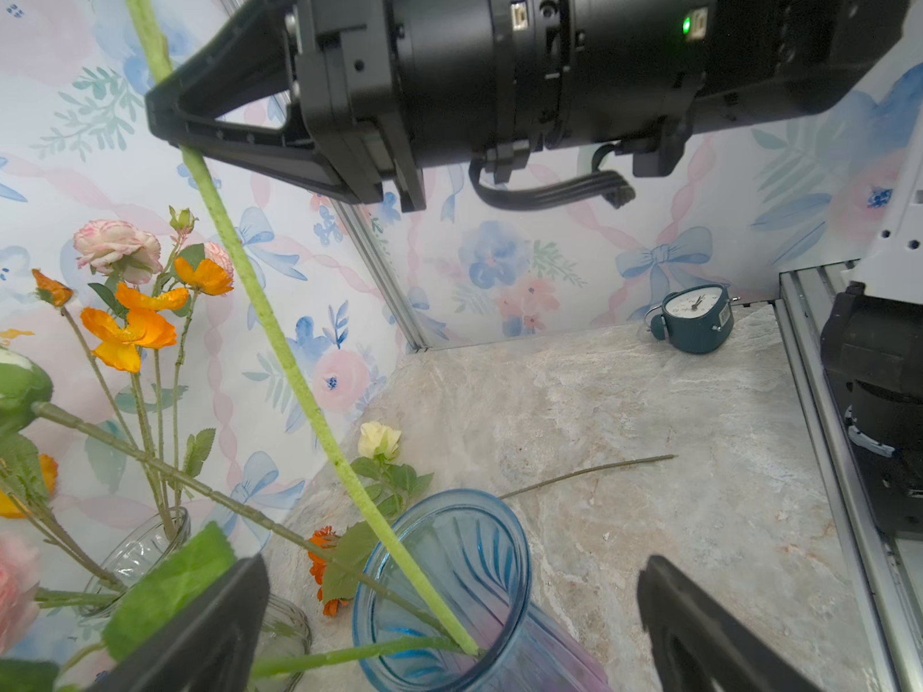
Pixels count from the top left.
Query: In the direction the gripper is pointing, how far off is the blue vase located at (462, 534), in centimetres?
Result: 10.2 centimetres
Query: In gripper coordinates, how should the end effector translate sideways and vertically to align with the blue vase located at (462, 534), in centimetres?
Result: right by 0.6 centimetres, down by 11.2 centimetres
